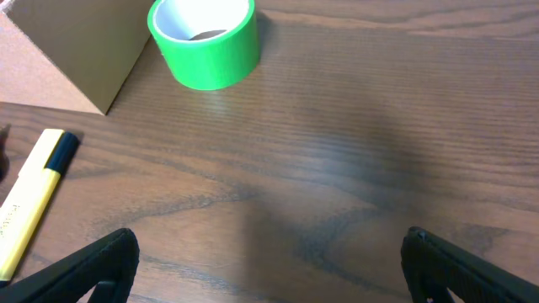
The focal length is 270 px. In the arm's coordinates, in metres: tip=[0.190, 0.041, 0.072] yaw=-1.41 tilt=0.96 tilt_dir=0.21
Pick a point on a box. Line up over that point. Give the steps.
Box: at (73, 40)
Where the gripper would land: (277, 275)
Error right in the image ≈ -0.140 m
Error up in the image ≈ 0.146 m
Image right, in the arm's axes = (cos(yaw), sin(yaw)) = (cos(-1.41), sin(-1.41)) = (0.160, -0.987)
Image up, in the arm's axes = (-sin(yaw), cos(yaw)) = (0.987, 0.160)
Move = error right × image right + error up × image up = -0.140 × (0.160, -0.987) + 0.146 × (0.987, 0.160) = (0.122, 0.162) m
Target = tip + move = (0.190, 0.041) + (0.122, 0.162) = (0.312, 0.203) m
Length of the move = √(0.122² + 0.162²) = 0.203 m
Lined up before the move (within 0.02 m)? 0.203 ≥ 0.02, so no
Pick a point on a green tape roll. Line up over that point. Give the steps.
Green tape roll: at (210, 62)
Where the gripper would land: (277, 275)
Error right in the image ≈ -0.049 m
Error up in the image ≈ 0.151 m
Image right, in the arm's axes = (cos(yaw), sin(yaw)) = (cos(-1.41), sin(-1.41)) = (0.160, -0.987)
Image up, in the arm's axes = (-sin(yaw), cos(yaw)) = (0.987, 0.160)
Move = error right × image right + error up × image up = -0.049 × (0.160, -0.987) + 0.151 × (0.987, 0.160) = (0.141, 0.073) m
Target = tip + move = (0.190, 0.041) + (0.141, 0.073) = (0.331, 0.114) m
Length of the move = √(0.141² + 0.073²) = 0.159 m
Lined up before the move (within 0.02 m)? 0.159 ≥ 0.02, so no
